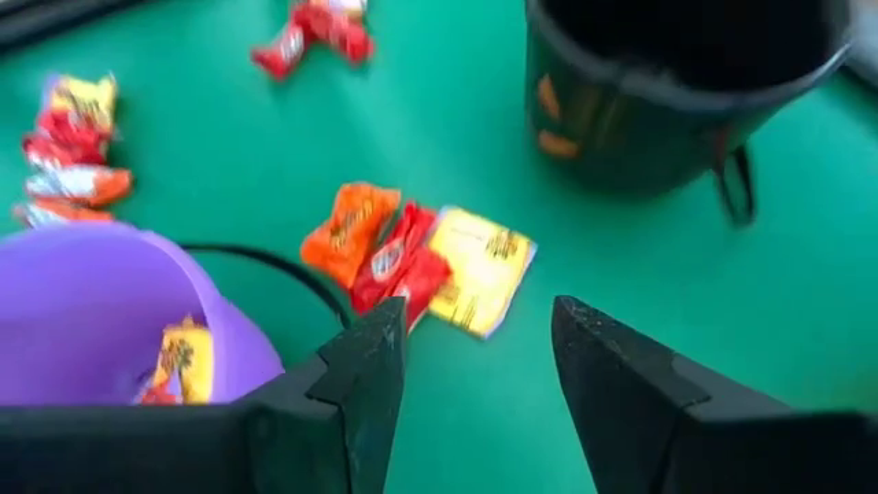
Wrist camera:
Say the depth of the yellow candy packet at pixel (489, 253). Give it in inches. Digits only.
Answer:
12.8
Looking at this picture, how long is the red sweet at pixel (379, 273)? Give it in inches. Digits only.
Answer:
3.4
